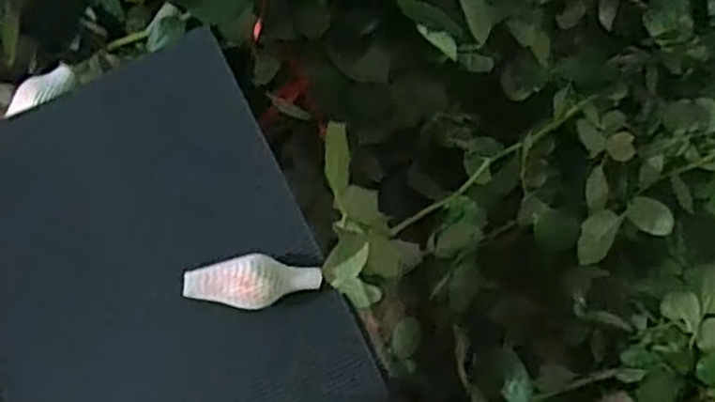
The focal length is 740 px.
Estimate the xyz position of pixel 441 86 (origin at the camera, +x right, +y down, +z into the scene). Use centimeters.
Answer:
(7.4, -10.0, 65.4)

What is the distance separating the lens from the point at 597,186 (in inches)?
25.36

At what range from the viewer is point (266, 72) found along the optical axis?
0.590 meters

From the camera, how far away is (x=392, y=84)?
638 millimetres

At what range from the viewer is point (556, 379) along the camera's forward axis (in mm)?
602

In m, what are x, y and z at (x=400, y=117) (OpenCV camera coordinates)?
(0.038, -0.073, 0.657)

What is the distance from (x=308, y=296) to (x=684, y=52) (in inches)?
18.05

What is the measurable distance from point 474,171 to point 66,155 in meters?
0.292

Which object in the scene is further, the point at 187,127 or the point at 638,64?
the point at 638,64

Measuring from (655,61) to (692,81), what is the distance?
0.052 meters

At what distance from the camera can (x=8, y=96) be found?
535mm

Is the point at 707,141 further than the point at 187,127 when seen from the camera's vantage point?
Yes

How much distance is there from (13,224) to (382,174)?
32.0cm

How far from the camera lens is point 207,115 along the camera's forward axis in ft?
1.645

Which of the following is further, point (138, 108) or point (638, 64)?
point (638, 64)

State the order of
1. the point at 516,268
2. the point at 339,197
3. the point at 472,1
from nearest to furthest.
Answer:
1. the point at 339,197
2. the point at 472,1
3. the point at 516,268

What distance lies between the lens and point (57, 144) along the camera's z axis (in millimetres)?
508

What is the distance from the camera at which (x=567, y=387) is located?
23.41 inches

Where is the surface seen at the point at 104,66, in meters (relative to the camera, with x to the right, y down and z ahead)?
(-0.177, -0.094, 0.520)

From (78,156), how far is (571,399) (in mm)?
418

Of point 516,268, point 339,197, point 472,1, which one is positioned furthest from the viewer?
point 516,268

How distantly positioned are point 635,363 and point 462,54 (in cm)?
29.4

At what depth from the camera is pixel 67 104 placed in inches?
20.28
